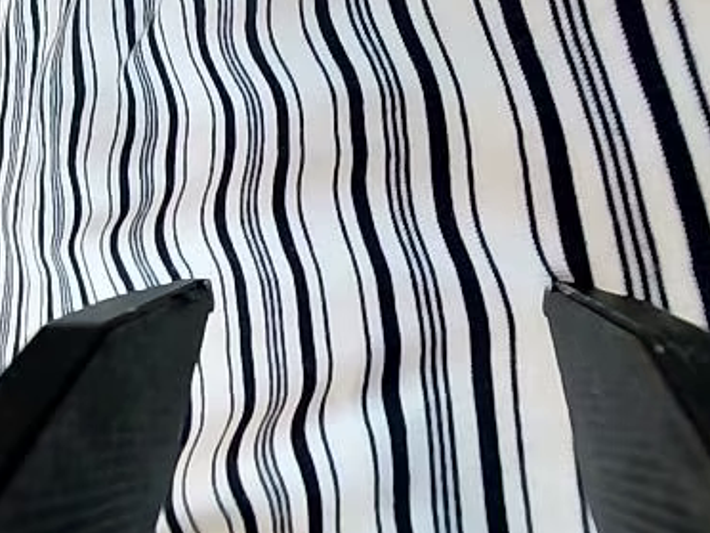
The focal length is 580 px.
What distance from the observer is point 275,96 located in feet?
0.54

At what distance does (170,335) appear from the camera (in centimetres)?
8.7

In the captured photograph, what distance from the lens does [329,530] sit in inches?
5.29

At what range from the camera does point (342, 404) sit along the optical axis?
0.447 ft

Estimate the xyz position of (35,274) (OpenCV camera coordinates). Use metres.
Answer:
(-0.115, 0.003, 0.218)

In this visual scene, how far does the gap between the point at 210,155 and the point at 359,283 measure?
67 mm

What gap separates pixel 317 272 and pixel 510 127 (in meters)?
0.06

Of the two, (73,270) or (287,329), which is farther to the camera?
(73,270)

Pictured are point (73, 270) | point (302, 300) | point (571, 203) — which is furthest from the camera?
point (73, 270)

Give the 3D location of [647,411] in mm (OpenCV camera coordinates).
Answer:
(33, 17, 64)

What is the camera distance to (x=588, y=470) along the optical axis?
82 millimetres

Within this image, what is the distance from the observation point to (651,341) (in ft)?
0.22

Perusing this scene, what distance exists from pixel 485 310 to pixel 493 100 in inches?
1.83

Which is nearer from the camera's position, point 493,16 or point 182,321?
point 182,321

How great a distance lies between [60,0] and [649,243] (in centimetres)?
24.6

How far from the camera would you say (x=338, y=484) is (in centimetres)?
13.4

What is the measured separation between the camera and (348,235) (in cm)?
14.2

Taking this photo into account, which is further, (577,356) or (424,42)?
(424,42)

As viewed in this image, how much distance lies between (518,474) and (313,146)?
9.4cm

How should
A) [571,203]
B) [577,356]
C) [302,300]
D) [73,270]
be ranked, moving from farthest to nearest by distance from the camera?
[73,270]
[302,300]
[571,203]
[577,356]

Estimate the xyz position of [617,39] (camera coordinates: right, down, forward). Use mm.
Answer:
(52, -45, 112)

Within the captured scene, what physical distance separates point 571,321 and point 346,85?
0.297 ft

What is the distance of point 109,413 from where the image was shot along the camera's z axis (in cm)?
7.0
